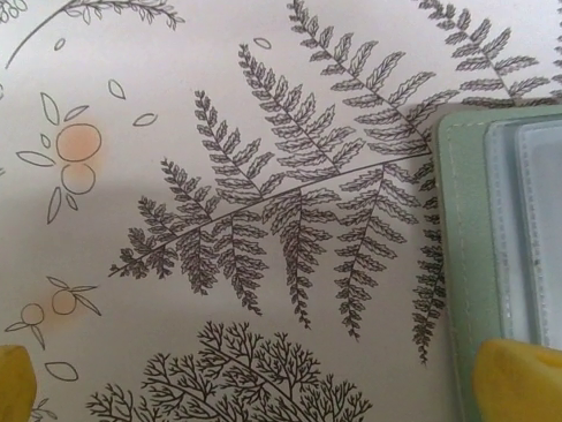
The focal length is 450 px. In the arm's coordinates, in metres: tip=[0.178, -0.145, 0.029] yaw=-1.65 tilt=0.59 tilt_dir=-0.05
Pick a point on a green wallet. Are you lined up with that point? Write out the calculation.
Green wallet: pixel (522, 172)
Going straight down, the gripper lands at: (255, 344)
Error right in the image ≈ 0.067 m
Error up in the image ≈ 0.042 m
Image right, in the arm's axes = (cos(yaw), sin(yaw)) = (cos(-1.65), sin(-1.65)) = (-0.079, -0.997)
Image up, in the arm's axes = (-sin(yaw), cos(yaw)) = (0.997, -0.079)
Move = error right * image right + error up * image up = 0.067 * (-0.079, -0.997) + 0.042 * (0.997, -0.079) = (0.037, -0.070) m
Target = tip + move = (0.178, -0.145) + (0.037, -0.070) = (0.215, -0.215) m
Distance to move = sqrt(0.037^2 + (-0.070)^2) = 0.079 m
Lined up (within 0.02 m)? 0.079 >= 0.02, so no
